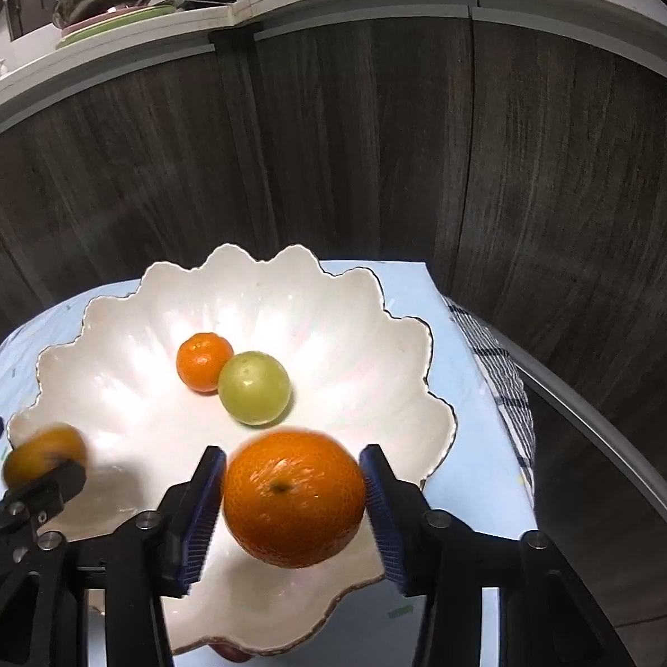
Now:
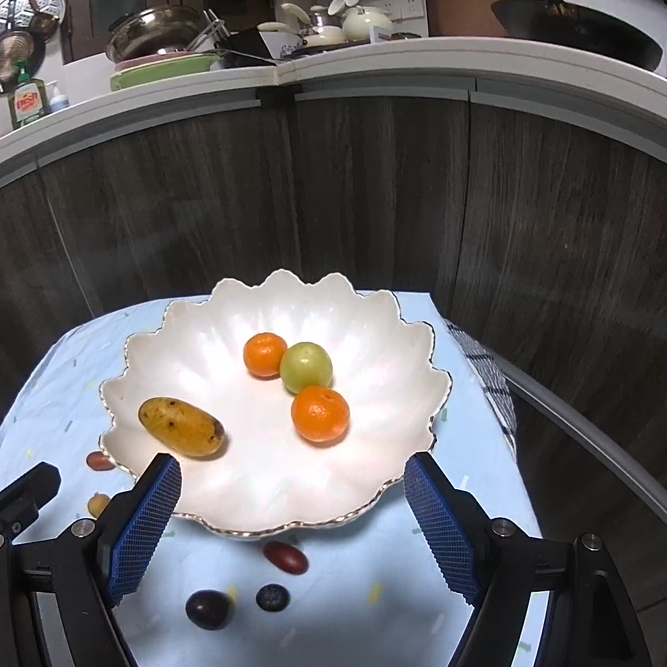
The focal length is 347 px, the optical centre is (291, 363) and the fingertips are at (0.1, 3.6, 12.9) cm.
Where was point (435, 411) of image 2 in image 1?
[434, 464]
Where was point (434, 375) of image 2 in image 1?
[431, 404]
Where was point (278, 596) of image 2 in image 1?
out of view
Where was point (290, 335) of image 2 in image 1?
[240, 333]
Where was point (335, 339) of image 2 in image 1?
[297, 337]
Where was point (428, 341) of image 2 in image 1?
[423, 349]
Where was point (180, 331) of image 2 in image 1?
[103, 337]
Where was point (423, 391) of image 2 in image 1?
[416, 424]
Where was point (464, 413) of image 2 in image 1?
[473, 440]
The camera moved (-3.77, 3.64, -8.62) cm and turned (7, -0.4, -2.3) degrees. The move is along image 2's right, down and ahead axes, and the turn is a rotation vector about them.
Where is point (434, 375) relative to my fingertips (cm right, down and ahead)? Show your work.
In image 1: (431, 404)
Lens distortion: small
With the camera's turn undone = (431, 404) rotated by (-7, 0.4, 2.3) degrees = (434, 454)
Parallax in y = 454 - 375 = 79 px
Pixels from centre = 454 - 363 = 91 px
Depth = (focal length * move down - pixels from centre * move ahead) / parallax = (347 * 3.64 - 91 * (-8.62)) / 79 = (1263.08 - (-784.42)) / 79 = 2047.5 / 79 = 25.9 cm
Right of the camera ~ 11.3 cm
Down from the camera ~ 0.9 cm
From the fingertips = (right, down, depth) - fingertips = (11.3, 0.9, 25.9) - (0.1, 3.6, 12.9) = (11.2, -2.7, 13.0) cm
Would the fingertips close on that exact spot? no
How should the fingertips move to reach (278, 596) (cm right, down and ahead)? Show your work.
In image 1: out of view, so can't triangulate
Depth ~ 18.7 cm
Right of the camera ~ -0.8 cm
Down from the camera ~ 15.0 cm
From the fingertips = (right, down, depth) - fingertips = (-0.8, 15.0, 18.7) - (0.1, 3.6, 12.9) = (-0.9, 11.4, 5.8) cm
Would the fingertips close on that exact spot? no
